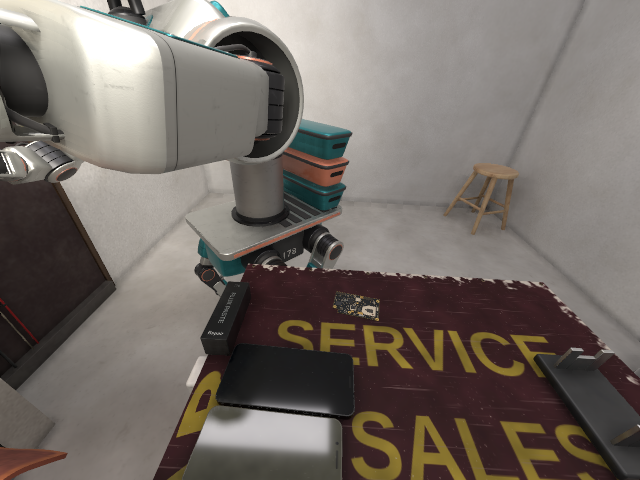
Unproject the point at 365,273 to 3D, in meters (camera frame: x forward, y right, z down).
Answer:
(0.420, 0.075, 0.055)

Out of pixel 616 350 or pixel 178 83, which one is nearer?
pixel 178 83

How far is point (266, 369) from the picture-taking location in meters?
0.270

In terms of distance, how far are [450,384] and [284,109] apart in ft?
1.660

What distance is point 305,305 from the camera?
356 millimetres

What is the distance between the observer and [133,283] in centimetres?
133.7

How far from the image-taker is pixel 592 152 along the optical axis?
1.443 m

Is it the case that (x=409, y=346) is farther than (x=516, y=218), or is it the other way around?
(x=516, y=218)

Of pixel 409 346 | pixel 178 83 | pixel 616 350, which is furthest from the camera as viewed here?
pixel 616 350

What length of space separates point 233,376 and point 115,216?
4.725ft

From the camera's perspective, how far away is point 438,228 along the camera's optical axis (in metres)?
1.984

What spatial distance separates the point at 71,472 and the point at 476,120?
2.732m

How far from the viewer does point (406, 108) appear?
74.74 inches

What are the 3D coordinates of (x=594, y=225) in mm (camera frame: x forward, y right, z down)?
(1408, 1523, -80)

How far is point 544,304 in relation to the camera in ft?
1.248

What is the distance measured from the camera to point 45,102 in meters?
0.188

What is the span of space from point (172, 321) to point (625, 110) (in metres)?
2.459

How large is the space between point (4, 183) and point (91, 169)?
13.32 inches

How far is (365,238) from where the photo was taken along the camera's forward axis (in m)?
1.812

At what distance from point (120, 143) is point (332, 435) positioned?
296 mm

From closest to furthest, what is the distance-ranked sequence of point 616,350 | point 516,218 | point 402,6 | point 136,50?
1. point 136,50
2. point 616,350
3. point 402,6
4. point 516,218

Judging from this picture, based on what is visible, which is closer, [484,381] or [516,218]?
[484,381]

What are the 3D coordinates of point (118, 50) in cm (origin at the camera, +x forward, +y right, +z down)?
(16.4, -13.0, -12.2)
